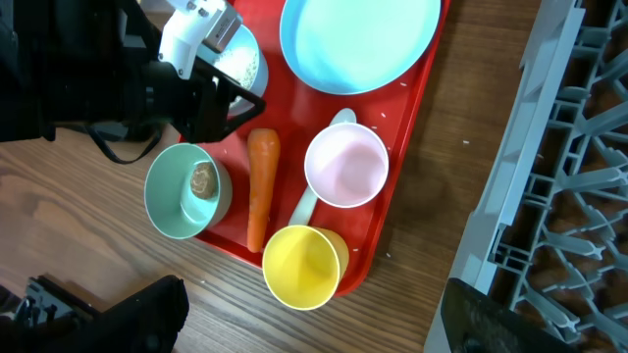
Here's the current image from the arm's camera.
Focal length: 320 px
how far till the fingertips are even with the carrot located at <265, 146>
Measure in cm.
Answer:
27.5
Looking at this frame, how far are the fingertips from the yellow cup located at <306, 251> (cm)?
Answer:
26.8
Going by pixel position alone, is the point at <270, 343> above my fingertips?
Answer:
no
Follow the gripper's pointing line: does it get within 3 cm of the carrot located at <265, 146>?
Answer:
no
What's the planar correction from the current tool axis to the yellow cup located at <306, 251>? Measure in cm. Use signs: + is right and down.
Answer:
(-0.6, 15.5)
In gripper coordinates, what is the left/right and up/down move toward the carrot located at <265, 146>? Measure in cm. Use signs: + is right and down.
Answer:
(-5.4, 5.0)
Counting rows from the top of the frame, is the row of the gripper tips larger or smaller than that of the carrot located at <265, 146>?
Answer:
larger
